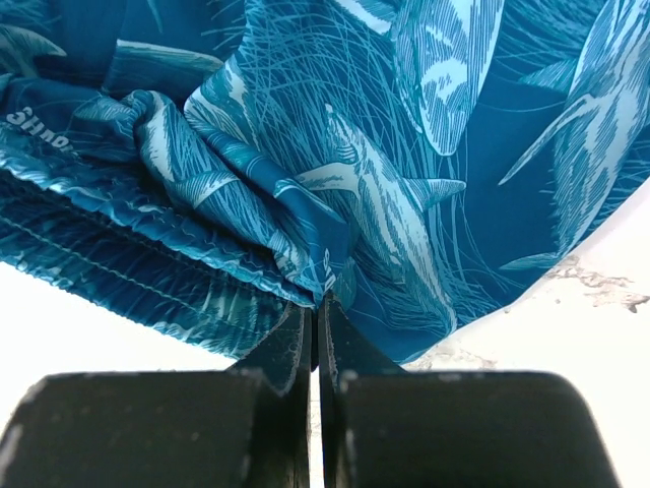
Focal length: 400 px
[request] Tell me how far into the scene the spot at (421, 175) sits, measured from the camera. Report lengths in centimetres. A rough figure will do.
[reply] 16 centimetres
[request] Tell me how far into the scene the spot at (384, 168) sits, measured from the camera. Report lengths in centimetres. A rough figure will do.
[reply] 16 centimetres
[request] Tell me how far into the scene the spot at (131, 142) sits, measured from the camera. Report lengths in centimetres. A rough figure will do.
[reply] 15 centimetres
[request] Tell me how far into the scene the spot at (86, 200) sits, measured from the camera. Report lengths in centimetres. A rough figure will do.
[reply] 12 centimetres
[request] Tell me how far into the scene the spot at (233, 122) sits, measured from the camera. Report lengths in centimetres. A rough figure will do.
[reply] 16 centimetres
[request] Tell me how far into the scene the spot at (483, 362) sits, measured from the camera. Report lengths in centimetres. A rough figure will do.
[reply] 17 centimetres
